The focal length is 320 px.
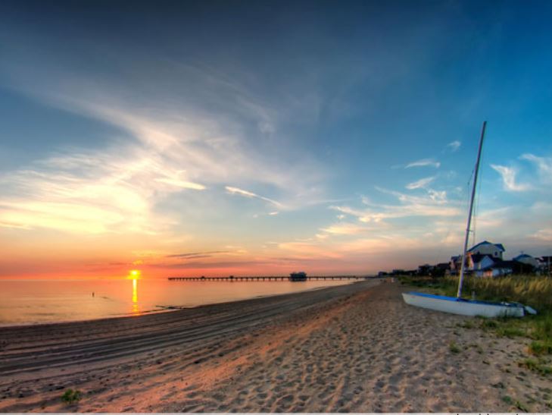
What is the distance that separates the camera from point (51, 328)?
762 inches

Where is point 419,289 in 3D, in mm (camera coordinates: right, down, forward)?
(17171, 9890, 38323)

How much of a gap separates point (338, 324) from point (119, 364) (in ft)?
31.5

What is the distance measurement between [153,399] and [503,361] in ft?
29.2

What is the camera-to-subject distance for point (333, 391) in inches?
273

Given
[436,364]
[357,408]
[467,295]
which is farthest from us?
[467,295]

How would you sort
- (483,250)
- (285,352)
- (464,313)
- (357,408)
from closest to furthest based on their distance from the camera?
(357,408) → (285,352) → (464,313) → (483,250)

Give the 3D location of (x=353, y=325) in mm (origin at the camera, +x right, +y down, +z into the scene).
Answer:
(3591, 5480, 14684)

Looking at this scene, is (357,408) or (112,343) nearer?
(357,408)

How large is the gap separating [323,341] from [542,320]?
30.7 ft

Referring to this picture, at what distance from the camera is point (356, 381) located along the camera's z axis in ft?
24.4

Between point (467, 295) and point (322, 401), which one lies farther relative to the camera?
point (467, 295)

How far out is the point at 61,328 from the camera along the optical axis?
1907cm

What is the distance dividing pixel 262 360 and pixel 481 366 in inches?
234

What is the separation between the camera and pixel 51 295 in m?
60.1

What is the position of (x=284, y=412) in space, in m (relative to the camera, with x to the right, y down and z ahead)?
(0.16, 3.96, 6.12)

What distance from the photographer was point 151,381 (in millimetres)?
8594

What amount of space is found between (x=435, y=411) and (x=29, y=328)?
22.5 metres

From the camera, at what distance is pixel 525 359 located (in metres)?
8.38

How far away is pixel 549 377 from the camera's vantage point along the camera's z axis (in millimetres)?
7230

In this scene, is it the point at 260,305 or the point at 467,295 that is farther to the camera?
the point at 260,305

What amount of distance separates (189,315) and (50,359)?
45.5ft

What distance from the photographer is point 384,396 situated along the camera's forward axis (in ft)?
21.6
